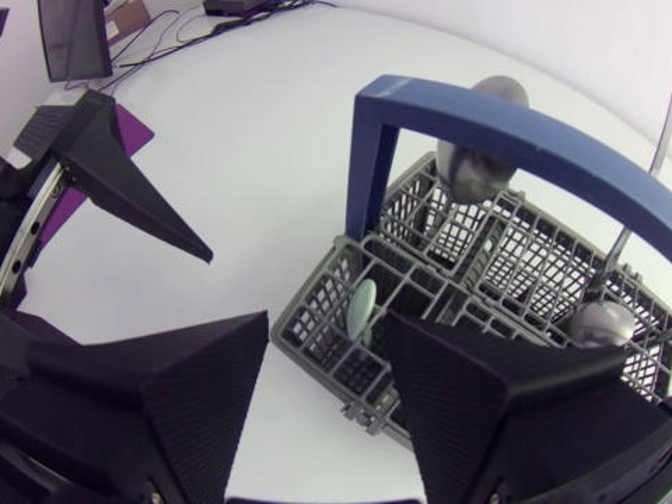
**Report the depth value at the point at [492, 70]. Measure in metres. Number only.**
0.438

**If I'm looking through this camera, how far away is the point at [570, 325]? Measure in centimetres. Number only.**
12.6

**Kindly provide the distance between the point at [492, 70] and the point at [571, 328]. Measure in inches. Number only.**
19.5

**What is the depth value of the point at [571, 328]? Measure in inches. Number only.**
4.9

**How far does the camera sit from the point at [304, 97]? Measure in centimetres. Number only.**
42.6

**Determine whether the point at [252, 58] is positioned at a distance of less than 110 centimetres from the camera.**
yes

